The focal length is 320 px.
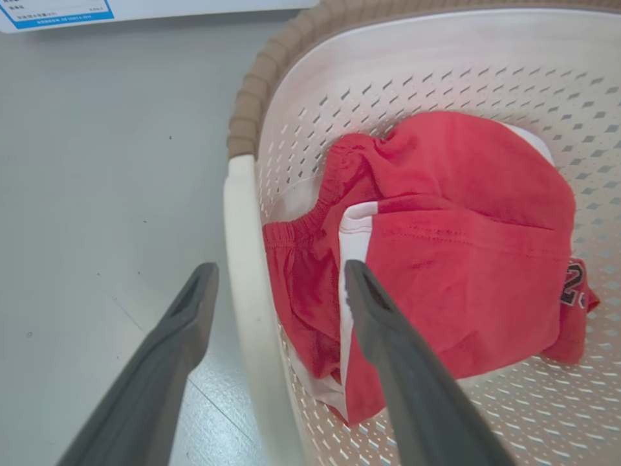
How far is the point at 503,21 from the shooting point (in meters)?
0.148

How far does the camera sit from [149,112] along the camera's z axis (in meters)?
0.233

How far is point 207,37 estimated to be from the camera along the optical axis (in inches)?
9.71

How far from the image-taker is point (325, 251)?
0.658ft

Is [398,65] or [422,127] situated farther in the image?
[422,127]

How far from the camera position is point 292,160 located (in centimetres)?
19.2

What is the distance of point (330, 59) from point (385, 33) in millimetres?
27

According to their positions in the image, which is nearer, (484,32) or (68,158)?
(484,32)

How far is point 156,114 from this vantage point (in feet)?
0.765

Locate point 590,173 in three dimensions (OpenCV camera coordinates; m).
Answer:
(0.205, -0.043, 0.238)

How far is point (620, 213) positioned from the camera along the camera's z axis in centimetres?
23.0

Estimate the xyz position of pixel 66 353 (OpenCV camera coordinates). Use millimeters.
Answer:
(-171, 85, 207)

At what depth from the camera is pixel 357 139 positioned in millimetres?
196

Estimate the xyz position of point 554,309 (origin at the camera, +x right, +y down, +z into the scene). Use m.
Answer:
(0.147, 0.046, 0.199)

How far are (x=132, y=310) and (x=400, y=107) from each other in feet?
0.741

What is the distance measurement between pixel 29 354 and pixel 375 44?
0.288 metres

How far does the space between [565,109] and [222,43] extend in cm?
25.5

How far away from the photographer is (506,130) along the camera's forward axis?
0.205 m

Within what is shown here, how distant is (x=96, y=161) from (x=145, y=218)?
57 millimetres

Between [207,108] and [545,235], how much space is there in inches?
9.60

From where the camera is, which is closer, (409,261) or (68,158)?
(409,261)
